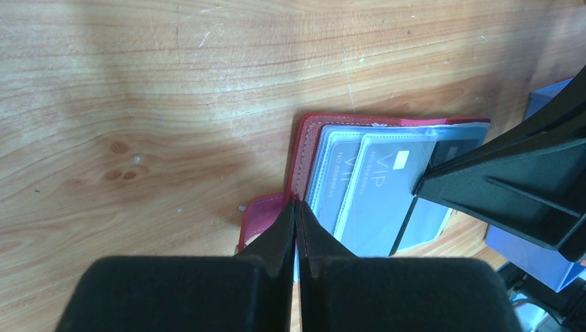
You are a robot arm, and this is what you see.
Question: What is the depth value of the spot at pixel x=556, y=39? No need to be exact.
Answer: roughly 222 mm

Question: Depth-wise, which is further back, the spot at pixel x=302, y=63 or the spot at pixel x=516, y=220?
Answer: the spot at pixel x=516, y=220

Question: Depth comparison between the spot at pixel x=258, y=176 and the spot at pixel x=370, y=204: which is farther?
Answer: the spot at pixel x=370, y=204

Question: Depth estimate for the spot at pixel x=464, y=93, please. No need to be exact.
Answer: roughly 192 mm

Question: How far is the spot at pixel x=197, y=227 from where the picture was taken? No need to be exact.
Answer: roughly 133 mm

